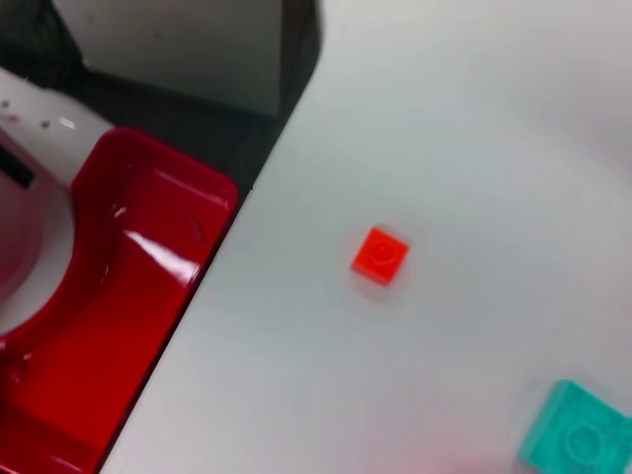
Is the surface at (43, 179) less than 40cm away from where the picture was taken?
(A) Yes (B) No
B
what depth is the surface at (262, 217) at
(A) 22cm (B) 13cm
A
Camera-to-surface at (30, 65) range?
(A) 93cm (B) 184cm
A
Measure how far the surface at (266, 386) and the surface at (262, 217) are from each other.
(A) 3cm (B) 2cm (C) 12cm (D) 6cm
D
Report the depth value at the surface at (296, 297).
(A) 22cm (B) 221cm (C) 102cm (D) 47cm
A
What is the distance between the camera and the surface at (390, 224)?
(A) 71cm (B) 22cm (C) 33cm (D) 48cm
B
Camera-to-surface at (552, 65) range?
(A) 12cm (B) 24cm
B
